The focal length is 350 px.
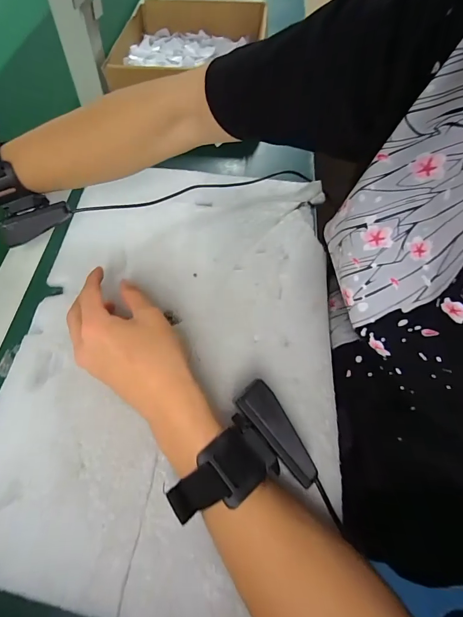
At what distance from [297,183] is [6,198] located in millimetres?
323

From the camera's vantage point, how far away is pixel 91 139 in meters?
0.276

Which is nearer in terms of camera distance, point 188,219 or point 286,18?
point 188,219

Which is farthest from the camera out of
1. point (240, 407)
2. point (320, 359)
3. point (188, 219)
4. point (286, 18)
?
point (286, 18)

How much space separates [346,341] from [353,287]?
0.369 ft

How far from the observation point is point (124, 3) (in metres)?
0.890

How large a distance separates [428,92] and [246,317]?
0.715 ft

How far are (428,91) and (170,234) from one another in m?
0.252

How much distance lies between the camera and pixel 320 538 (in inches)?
9.66

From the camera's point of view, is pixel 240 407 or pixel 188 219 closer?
pixel 240 407

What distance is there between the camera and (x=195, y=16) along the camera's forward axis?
1.637 ft

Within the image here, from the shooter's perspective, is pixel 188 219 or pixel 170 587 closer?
pixel 170 587

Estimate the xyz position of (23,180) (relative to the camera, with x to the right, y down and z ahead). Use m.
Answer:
(-0.190, -0.117, 0.279)

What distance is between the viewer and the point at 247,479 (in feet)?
0.794

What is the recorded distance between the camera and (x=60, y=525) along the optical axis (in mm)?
264

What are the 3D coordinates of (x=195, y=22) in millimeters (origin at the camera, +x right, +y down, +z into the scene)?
(-58, -472, 505)

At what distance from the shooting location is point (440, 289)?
0.242 meters

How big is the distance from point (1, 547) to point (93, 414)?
101mm

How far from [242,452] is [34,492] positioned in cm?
16.1

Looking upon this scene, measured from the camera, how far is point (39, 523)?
0.859ft

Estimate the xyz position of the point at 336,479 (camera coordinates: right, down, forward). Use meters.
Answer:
(0.072, 0.121, 0.304)

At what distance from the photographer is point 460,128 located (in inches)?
8.12

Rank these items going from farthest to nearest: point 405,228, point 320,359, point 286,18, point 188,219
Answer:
point 286,18
point 188,219
point 320,359
point 405,228
